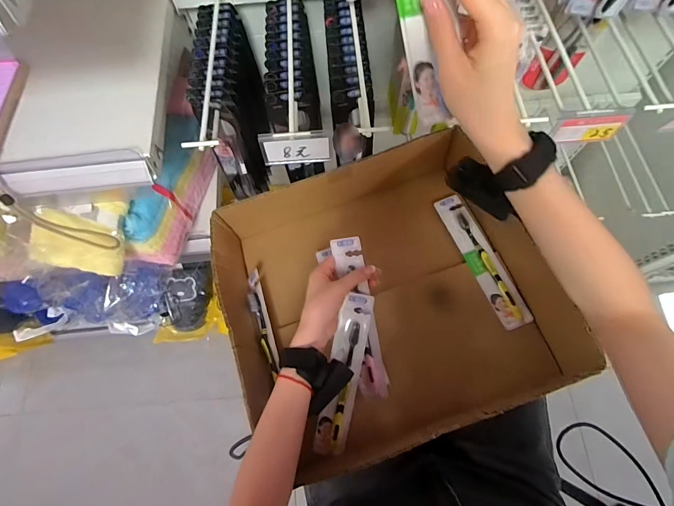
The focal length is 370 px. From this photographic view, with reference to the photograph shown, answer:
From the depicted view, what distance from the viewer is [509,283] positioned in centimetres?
55.7

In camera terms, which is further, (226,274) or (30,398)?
(30,398)

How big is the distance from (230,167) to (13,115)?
0.262 metres

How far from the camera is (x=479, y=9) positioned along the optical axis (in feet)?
0.824

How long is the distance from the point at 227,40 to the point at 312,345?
1.380 ft

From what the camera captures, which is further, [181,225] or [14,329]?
[14,329]

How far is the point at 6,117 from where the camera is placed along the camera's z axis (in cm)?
43.9

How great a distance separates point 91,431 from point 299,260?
43.82 inches

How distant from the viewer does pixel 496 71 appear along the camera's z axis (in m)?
0.266

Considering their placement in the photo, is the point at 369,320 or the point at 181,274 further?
the point at 181,274

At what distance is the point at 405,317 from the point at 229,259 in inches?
11.36

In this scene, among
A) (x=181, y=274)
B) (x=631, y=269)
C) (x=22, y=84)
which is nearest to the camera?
(x=631, y=269)

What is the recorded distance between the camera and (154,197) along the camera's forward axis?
54.1 cm

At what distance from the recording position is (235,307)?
0.537m

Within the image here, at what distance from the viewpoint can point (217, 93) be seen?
0.464 metres

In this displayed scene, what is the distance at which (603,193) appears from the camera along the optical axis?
3.098 ft

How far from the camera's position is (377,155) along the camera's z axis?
0.567 meters

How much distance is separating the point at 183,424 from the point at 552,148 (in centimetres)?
140.8

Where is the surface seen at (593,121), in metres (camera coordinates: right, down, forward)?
(0.278, -0.143, 0.400)

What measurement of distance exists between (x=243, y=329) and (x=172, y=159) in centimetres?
27.7

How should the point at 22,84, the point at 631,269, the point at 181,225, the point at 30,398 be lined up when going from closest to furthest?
the point at 631,269
the point at 22,84
the point at 181,225
the point at 30,398

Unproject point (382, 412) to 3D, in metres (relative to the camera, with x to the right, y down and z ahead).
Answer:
(0.066, 0.227, 0.528)

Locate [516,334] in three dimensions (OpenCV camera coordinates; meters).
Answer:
(0.260, 0.117, 0.534)
